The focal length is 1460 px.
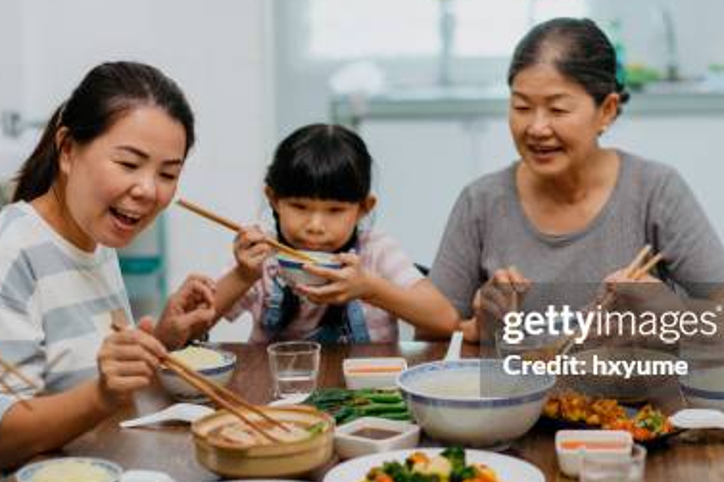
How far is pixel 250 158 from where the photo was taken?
190 inches

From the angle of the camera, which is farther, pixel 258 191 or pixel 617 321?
pixel 258 191

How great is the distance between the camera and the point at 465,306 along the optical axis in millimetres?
2787

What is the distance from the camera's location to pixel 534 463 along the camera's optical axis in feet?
6.22

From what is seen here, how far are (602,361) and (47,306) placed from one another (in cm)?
82

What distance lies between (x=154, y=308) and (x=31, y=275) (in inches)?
110

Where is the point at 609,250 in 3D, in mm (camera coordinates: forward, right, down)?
(2687, 455, 18)

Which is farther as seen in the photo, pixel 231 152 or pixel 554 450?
pixel 231 152

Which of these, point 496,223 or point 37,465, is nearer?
point 37,465

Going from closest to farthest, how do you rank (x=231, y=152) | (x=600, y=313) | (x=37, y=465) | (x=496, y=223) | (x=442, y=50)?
1. (x=37, y=465)
2. (x=600, y=313)
3. (x=496, y=223)
4. (x=231, y=152)
5. (x=442, y=50)

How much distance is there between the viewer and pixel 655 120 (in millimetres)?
5471

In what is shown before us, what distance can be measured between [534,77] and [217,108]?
2293 mm

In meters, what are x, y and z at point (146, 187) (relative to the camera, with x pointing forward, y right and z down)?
(2.11, -0.31, -0.08)

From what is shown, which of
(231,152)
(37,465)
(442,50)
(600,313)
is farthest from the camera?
(442,50)

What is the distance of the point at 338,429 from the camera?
6.44ft

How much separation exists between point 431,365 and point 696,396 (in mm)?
376

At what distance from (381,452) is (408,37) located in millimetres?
4348

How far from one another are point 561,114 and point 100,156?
0.92m

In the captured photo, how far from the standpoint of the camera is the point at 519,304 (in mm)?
2473

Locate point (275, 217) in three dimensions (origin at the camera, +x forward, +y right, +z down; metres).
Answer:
(2.77, -0.16, -0.04)

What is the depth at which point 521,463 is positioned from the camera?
183 cm

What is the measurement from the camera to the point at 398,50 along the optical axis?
6.11 m

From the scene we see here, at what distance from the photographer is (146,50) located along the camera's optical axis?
481 centimetres
